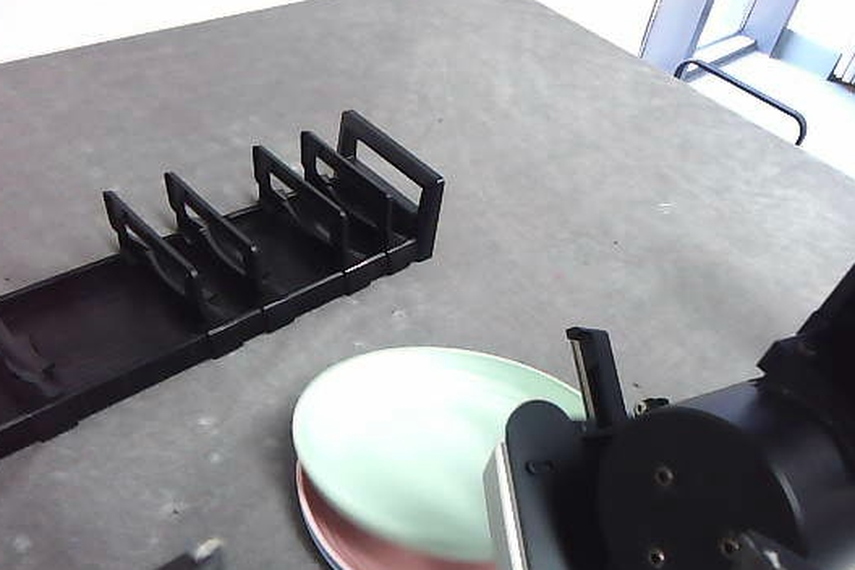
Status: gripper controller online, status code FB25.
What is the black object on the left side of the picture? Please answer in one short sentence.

It is a rack with upright dividers.

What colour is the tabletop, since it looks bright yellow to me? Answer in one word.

Grey

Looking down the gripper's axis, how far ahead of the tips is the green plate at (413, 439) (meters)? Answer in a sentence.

Ignoring sideways offset, the green plate at (413, 439) is ahead of the fingertips along the approach axis by 0.333 metres.

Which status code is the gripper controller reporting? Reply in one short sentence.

The gripper controller is reporting status code FB25.

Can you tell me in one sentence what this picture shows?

A black robotic gripper is at a pale green plate resting over a reddish one on a grey surface, with a black slotted rack nearby.

